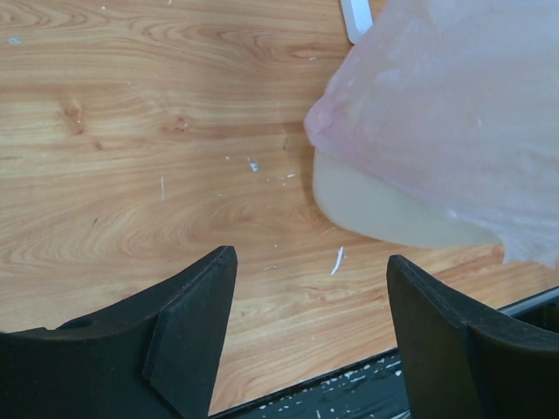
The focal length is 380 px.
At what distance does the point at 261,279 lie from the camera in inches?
14.99

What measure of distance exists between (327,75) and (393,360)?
343 millimetres

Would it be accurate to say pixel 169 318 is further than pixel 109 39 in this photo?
No

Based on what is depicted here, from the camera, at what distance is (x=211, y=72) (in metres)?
0.40

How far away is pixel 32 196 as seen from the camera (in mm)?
329

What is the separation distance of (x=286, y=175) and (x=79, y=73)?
0.709 feet

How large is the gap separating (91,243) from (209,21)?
260 mm

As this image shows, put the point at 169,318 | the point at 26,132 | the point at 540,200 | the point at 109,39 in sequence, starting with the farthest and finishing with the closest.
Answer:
the point at 109,39 → the point at 26,132 → the point at 540,200 → the point at 169,318

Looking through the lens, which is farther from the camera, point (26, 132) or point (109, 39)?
point (109, 39)

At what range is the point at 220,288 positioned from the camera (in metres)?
0.13

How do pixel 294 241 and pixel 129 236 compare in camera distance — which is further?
pixel 294 241

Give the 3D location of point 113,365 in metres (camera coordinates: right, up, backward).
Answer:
(-0.027, -0.025, -0.063)

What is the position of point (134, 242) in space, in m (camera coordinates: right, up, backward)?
(-0.129, -0.029, -0.348)

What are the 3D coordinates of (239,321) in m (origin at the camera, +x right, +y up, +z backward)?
(-0.037, -0.108, -0.366)

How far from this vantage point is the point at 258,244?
38.6 cm

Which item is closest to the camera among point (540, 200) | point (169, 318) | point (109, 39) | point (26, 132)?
point (169, 318)

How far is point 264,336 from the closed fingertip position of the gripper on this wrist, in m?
0.25

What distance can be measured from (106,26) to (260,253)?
10.43 inches

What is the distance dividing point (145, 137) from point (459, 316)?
0.34 meters

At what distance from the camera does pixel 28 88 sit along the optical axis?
343mm

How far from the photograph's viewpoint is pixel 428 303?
9.3cm

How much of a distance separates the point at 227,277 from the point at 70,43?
333mm

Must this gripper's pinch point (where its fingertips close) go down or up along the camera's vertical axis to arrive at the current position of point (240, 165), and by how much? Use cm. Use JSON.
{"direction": "up", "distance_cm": 6.6}

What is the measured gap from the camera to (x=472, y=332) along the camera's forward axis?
0.232 feet

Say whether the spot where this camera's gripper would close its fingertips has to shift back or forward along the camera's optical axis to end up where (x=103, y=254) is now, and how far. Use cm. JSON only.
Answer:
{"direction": "forward", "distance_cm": 19.0}

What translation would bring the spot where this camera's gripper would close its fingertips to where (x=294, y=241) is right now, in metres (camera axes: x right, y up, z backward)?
(0.004, -0.014, -0.252)

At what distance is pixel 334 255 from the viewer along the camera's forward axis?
413 mm
